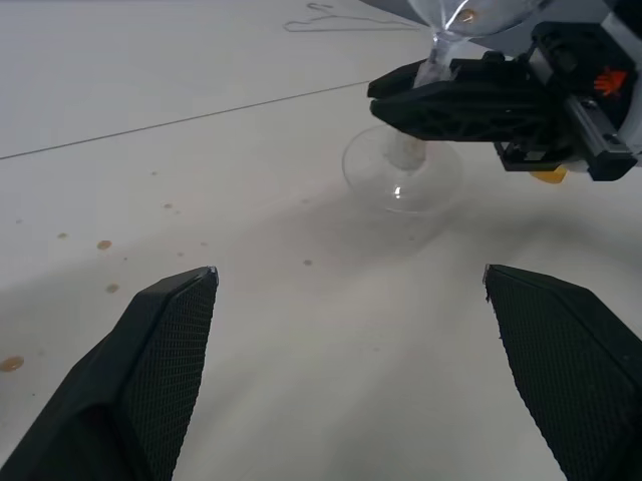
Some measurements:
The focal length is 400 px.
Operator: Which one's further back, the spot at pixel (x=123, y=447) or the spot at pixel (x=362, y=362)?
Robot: The spot at pixel (x=362, y=362) is farther.
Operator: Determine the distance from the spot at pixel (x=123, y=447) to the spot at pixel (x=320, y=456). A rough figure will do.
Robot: About 10 cm, straight-line.
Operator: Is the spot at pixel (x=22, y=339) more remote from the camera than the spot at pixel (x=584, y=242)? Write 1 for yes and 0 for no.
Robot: 0
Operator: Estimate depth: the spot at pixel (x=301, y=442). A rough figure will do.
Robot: 15 cm or so.
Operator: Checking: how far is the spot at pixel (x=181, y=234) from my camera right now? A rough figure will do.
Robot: I'd estimate 22 cm.
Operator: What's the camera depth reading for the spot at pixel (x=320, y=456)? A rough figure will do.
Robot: Estimated at 14 cm.
